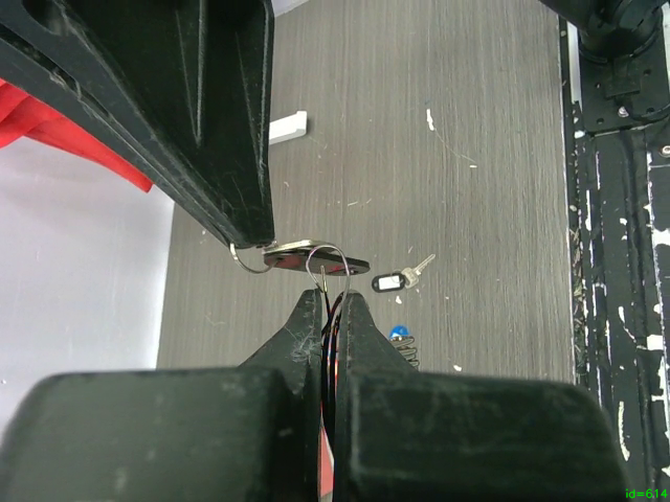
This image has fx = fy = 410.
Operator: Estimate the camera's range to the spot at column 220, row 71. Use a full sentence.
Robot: The range from the camera to the spot at column 220, row 71 is 5.1 inches.
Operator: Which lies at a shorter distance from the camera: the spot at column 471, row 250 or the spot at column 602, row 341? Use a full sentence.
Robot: Of the spot at column 471, row 250 and the spot at column 602, row 341, the camera is closer to the spot at column 602, row 341.
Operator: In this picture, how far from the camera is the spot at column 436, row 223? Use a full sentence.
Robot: The spot at column 436, row 223 sits 19.7 inches from the camera.
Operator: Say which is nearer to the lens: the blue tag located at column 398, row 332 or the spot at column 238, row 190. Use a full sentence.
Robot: Comparing the blue tag located at column 398, row 332 with the spot at column 238, row 190, the nearer to the camera is the spot at column 238, row 190.
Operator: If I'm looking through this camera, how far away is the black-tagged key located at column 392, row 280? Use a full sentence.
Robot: Relative to the camera, the black-tagged key located at column 392, row 280 sits at a depth of 20.4 inches.
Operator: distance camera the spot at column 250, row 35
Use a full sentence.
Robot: From the lens, the spot at column 250, row 35 is about 5.2 inches away.
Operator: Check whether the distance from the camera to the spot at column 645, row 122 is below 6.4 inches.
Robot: no
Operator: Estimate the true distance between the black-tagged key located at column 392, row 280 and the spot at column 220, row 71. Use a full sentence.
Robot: The real-world distance between the black-tagged key located at column 392, row 280 and the spot at column 220, row 71 is approximately 16.3 inches.
